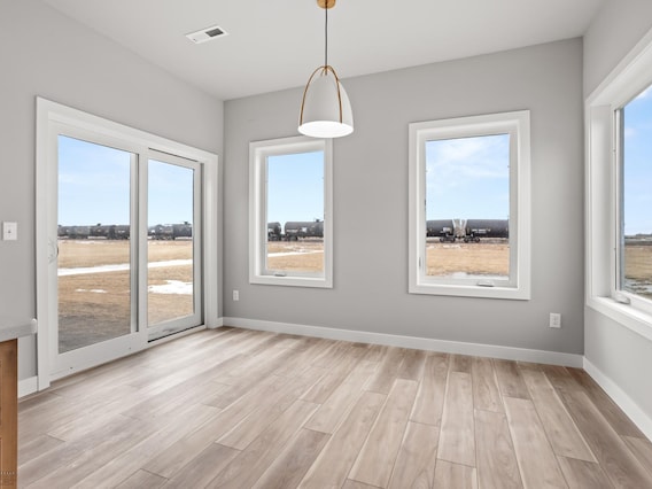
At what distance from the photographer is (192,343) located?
3.85 meters

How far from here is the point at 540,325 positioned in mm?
3404

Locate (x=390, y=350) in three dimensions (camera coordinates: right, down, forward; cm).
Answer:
(64, 106, 372)

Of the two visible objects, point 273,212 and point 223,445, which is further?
point 273,212

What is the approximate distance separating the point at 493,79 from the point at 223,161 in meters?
3.12

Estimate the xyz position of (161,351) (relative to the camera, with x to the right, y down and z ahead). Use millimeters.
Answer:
(-1616, 1049, 3573)

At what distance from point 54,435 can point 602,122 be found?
437 centimetres

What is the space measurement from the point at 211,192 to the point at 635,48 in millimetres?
3958

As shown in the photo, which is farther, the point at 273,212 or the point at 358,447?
the point at 273,212

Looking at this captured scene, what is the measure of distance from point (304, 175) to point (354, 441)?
3036 millimetres

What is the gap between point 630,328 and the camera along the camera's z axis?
239 centimetres

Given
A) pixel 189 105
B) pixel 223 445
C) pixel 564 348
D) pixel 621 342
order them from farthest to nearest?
1. pixel 189 105
2. pixel 564 348
3. pixel 621 342
4. pixel 223 445

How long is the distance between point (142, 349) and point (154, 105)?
2429 millimetres

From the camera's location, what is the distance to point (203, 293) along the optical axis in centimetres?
454

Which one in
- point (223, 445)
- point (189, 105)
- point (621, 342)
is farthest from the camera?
point (189, 105)

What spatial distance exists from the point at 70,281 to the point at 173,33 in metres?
2.27

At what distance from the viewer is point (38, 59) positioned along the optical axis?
2636 mm

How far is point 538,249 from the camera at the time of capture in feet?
11.2

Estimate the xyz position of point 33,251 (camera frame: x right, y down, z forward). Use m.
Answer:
(-2.12, 0.05, 2.61)

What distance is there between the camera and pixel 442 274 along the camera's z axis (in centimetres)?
384

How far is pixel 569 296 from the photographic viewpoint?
3.32 metres

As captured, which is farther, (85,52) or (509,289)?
(509,289)

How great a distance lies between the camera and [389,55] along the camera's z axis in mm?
3572
